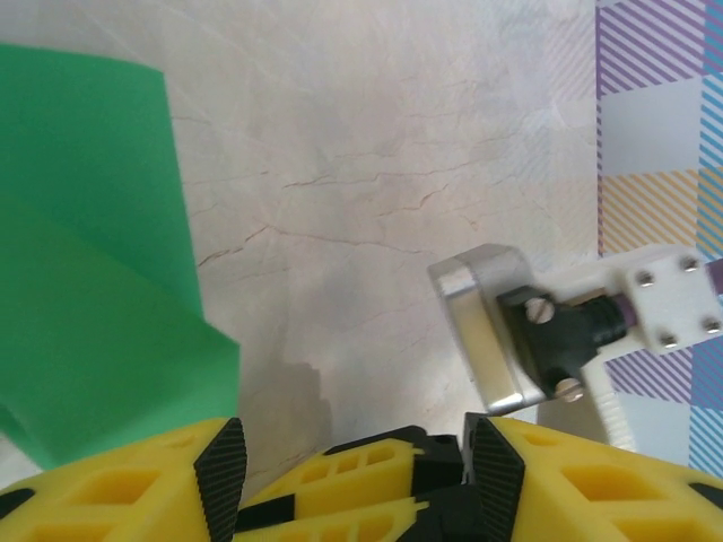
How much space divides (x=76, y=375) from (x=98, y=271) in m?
0.026

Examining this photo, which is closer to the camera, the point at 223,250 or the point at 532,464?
the point at 532,464

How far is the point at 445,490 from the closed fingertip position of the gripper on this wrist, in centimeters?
4.3

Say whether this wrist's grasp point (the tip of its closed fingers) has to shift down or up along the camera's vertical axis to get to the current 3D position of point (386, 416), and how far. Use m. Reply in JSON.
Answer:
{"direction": "down", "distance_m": 0.031}

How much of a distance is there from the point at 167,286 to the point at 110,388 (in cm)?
3.0

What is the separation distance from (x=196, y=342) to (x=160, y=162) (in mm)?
52

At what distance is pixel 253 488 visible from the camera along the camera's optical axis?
0.150m

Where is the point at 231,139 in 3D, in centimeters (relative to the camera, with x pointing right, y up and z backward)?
(-3.8, 4.1, -13.6)

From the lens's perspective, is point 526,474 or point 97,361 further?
point 97,361

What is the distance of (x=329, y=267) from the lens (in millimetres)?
170

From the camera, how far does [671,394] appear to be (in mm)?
505

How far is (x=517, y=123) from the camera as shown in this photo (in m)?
0.292

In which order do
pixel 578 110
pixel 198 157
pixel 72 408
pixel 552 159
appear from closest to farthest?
pixel 72 408 → pixel 198 157 → pixel 552 159 → pixel 578 110

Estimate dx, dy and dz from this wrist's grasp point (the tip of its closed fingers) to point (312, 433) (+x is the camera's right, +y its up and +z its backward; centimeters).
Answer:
(-1.7, -2.6, -7.6)

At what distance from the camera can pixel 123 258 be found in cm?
11.4

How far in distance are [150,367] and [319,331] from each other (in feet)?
0.209

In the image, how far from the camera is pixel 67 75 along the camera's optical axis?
0.337 ft

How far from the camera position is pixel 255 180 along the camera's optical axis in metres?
0.144

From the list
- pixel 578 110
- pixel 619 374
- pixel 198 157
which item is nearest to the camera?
pixel 198 157

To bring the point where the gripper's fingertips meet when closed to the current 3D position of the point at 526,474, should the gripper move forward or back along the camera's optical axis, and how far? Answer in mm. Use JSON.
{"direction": "back", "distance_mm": 26}

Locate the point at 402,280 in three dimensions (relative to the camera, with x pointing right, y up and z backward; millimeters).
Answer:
(22, -4, -206)

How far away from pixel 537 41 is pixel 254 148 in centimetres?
26.3

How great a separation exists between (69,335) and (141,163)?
0.047 metres

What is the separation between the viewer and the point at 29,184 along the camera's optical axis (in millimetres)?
99

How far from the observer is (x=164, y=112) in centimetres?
12.0

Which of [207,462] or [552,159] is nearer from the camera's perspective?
[207,462]

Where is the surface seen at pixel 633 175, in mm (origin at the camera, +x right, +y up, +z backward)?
(300, 104, -473)
